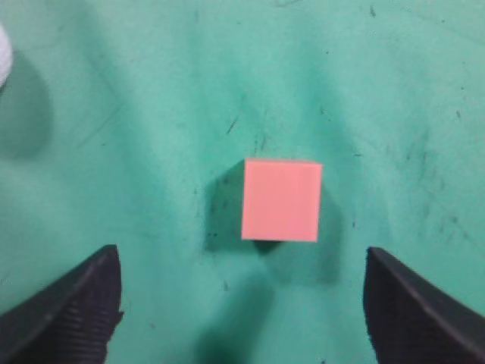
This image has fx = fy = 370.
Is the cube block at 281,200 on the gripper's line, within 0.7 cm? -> no
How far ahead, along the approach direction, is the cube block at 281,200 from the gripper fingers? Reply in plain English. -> Measured along the approach axis, the fingertips are short of the cube block at 281,200 by 3.0 cm.
